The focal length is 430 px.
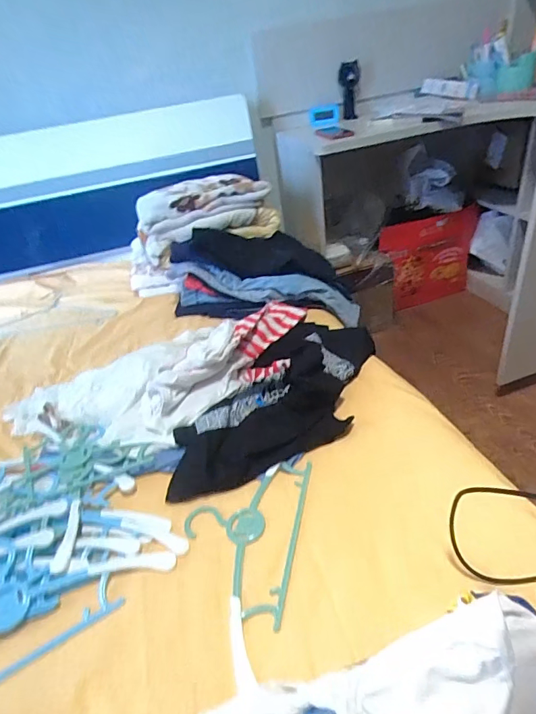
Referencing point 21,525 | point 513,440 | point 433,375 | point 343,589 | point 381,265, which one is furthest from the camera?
point 381,265

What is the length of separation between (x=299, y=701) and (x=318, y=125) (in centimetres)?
164.3

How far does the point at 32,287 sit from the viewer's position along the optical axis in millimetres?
1410

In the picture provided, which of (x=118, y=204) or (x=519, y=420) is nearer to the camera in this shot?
(x=519, y=420)

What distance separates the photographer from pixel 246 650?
0.46 m

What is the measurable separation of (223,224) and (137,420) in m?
0.73

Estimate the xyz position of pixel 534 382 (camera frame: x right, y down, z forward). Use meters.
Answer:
(0.850, 0.081, 1.364)

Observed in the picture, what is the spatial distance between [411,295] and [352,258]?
406 millimetres

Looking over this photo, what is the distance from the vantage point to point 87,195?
1517 millimetres

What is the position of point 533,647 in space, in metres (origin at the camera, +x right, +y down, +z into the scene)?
(0.242, 0.265, 0.390)

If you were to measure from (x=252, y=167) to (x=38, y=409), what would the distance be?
1.23 meters

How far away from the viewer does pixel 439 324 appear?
1794 millimetres

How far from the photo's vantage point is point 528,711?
1.200 feet

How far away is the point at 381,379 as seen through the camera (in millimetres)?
819

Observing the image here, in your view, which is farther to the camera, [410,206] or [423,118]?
[410,206]

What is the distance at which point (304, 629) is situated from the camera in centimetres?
47.5

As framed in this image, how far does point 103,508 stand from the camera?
636 mm

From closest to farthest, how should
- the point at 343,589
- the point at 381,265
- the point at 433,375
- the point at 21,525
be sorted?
the point at 343,589 → the point at 21,525 → the point at 433,375 → the point at 381,265

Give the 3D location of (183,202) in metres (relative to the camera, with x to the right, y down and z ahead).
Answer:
(-0.241, -0.444, 1.228)

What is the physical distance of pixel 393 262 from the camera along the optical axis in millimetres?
1716

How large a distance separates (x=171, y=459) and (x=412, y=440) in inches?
15.34

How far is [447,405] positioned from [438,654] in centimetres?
108.4
